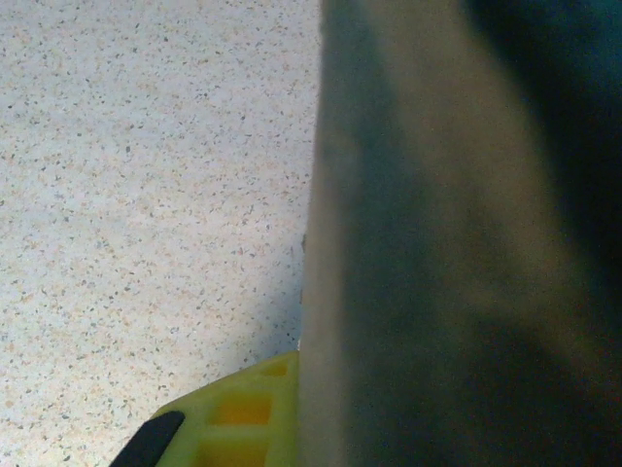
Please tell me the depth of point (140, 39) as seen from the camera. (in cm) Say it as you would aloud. Thirty-two centimetres.
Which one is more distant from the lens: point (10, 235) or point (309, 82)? Point (309, 82).
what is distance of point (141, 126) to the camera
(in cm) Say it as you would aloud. Thirty centimetres.
